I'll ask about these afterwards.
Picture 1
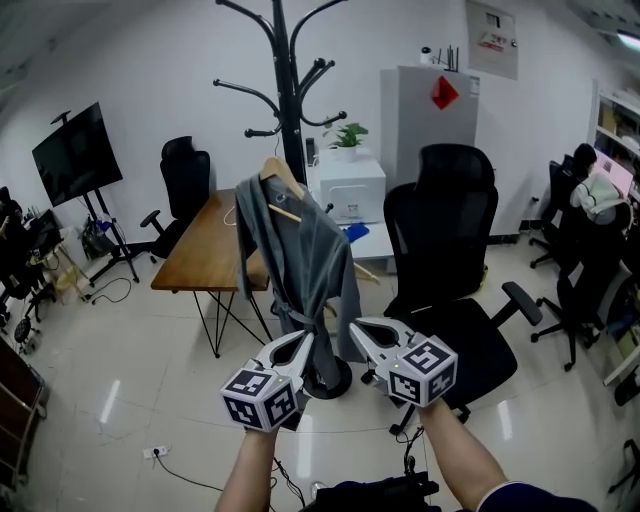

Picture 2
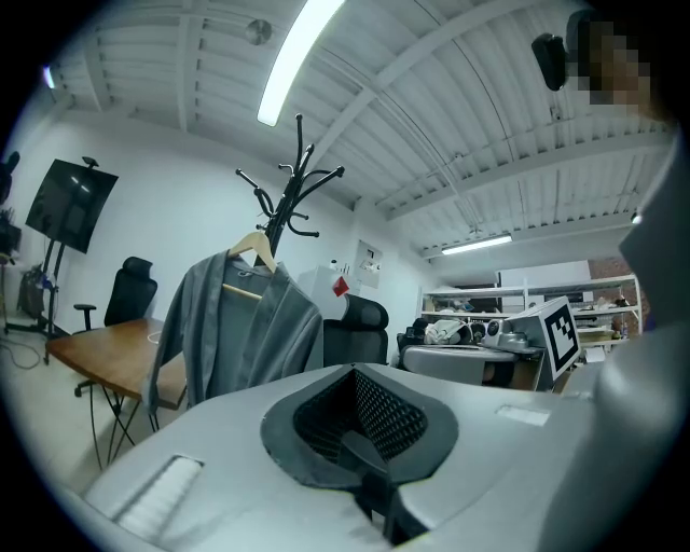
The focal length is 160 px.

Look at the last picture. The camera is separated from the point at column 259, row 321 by 0.29 m.
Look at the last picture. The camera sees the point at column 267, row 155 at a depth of 1.66 m.
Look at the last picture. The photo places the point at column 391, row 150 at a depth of 1.47 m.
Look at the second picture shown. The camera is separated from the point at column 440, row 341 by 1.20 m.
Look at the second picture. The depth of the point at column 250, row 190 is 1.54 m.
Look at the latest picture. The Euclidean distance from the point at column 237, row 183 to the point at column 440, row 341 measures 2.56 m.
